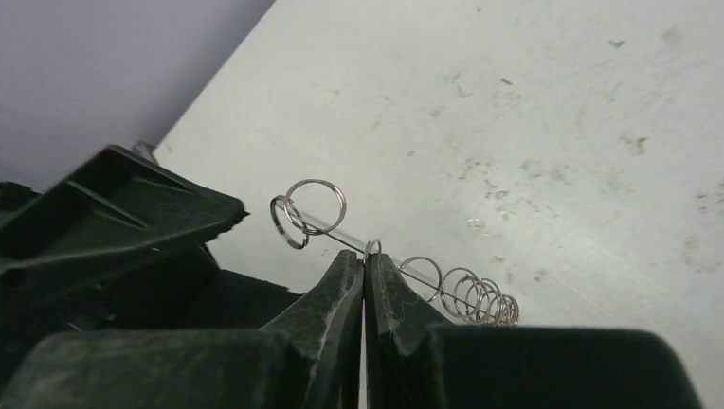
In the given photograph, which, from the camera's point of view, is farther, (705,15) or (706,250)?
(705,15)

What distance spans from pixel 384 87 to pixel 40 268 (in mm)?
367

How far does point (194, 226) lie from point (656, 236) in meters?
0.297

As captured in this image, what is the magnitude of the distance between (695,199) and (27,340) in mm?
388

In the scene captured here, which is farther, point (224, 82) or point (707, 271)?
point (224, 82)

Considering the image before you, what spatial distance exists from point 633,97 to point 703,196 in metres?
0.092

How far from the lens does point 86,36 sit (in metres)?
0.541

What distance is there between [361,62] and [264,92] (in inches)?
5.80

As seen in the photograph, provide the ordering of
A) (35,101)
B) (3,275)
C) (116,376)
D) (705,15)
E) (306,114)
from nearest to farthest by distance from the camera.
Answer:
(116,376)
(3,275)
(705,15)
(306,114)
(35,101)

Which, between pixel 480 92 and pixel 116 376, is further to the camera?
pixel 480 92

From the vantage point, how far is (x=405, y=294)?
98mm

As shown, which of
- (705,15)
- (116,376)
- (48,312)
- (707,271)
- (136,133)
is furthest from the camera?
(136,133)

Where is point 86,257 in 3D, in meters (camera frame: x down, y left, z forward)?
(0.019, 0.099, 0.148)

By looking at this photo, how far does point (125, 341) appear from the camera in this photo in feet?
0.112

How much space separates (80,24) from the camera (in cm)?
52.9

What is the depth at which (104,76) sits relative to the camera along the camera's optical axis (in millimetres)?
577

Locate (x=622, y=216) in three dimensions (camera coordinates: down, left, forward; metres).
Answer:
(0.009, -0.191, 0.295)

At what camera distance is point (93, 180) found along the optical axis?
0.578ft

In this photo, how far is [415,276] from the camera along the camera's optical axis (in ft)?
1.176

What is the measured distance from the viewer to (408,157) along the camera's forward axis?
0.404m

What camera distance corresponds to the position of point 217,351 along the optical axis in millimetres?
33

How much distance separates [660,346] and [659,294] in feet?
0.976

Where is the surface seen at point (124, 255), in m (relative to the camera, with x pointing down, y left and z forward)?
(0.018, 0.086, 0.151)
